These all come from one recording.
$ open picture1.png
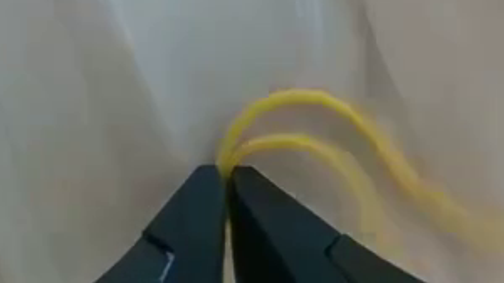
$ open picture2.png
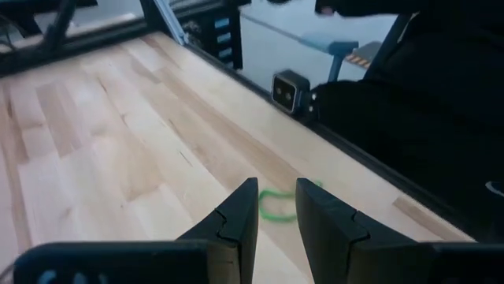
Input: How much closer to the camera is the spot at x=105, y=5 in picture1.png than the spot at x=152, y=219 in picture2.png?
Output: 149 mm
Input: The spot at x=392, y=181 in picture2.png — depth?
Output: 276 mm
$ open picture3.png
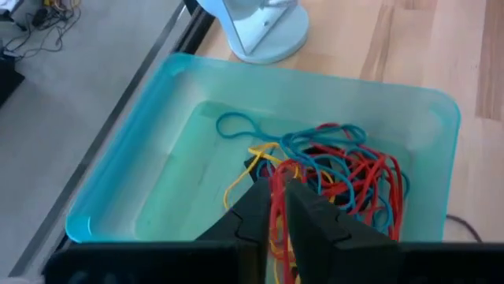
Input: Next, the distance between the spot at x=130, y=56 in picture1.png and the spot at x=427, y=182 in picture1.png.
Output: 64 mm
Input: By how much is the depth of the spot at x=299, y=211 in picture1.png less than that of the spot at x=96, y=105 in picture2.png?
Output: 311 mm
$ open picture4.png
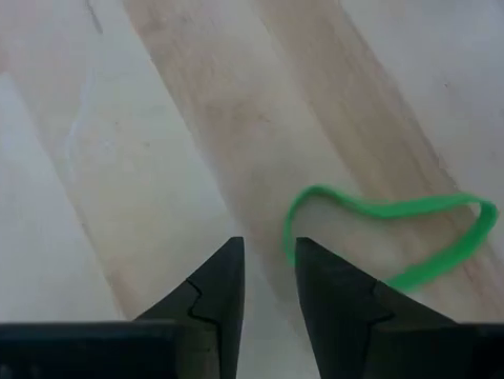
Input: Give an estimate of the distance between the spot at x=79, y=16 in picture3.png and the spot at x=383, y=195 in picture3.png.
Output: 2726 mm
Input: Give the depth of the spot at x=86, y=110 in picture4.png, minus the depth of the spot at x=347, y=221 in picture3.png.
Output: 49 mm
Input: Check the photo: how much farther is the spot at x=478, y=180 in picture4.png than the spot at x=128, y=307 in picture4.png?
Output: 21 mm
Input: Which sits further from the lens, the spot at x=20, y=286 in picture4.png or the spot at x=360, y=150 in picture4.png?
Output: The spot at x=360, y=150 in picture4.png
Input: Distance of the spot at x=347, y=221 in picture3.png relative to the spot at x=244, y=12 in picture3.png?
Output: 257 mm
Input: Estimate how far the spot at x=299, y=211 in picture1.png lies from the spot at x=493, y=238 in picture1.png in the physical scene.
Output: 51 mm
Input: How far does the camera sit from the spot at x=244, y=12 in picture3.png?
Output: 266 mm
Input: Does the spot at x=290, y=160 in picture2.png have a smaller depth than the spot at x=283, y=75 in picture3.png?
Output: No
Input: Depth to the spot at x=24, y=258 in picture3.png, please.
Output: 1291 mm
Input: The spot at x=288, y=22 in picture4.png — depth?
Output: 130 mm
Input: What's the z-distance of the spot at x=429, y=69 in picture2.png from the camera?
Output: 504 mm
